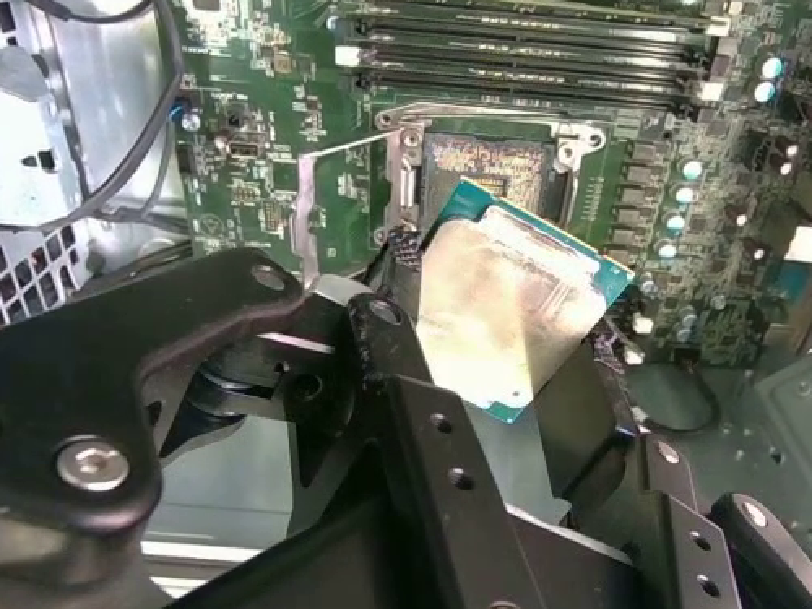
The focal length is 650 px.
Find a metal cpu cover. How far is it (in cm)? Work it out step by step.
Pixel: (513, 291)
Endpoints: (422, 264), (572, 348)
Apparent span = sqrt((572 - 422)^2 + (348 - 264)^2) = 172 px
Physical span: about 3.8 cm
Depth = focal length * physical span / apparent span = 650 * 3.8 / 172 = 14.4 cm
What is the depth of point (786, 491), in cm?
27.1
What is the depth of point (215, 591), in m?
0.063
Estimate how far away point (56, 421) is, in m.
0.065
